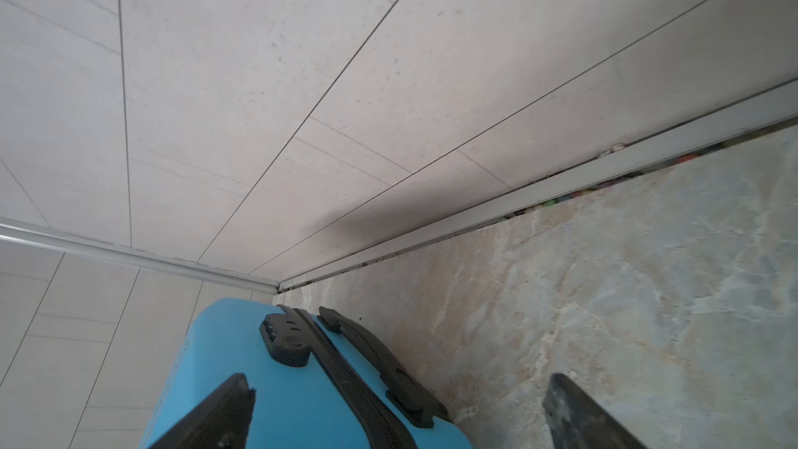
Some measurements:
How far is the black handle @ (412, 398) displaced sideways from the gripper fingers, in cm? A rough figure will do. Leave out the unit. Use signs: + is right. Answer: +2
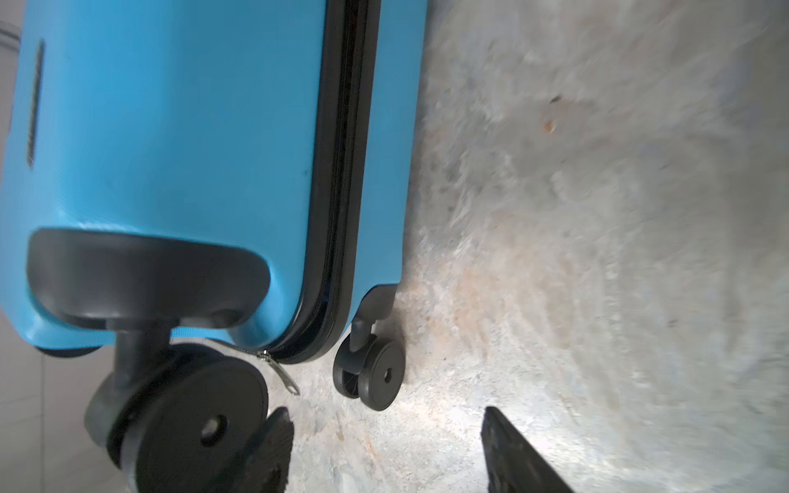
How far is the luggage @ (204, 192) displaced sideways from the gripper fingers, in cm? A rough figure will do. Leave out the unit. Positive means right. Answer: -7
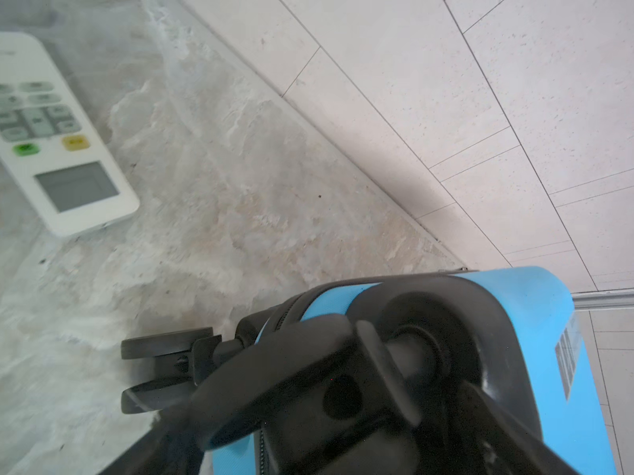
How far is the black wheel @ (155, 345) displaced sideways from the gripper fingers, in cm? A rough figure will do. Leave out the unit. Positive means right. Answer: -12
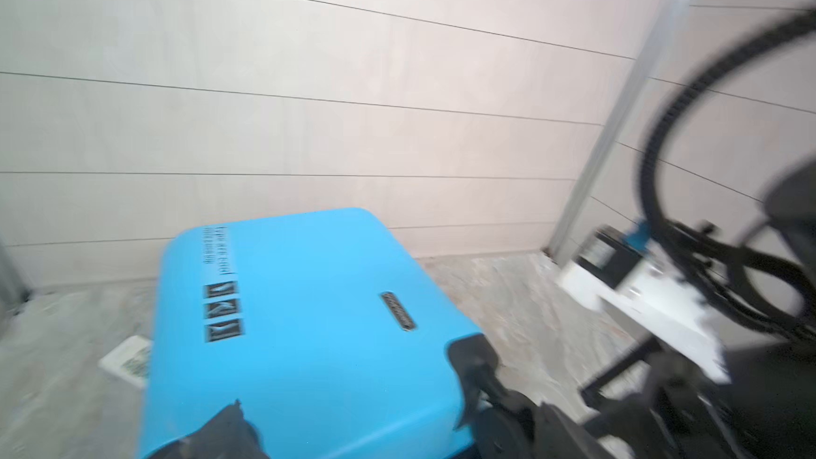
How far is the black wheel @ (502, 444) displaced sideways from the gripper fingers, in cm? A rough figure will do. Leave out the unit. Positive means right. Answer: +10
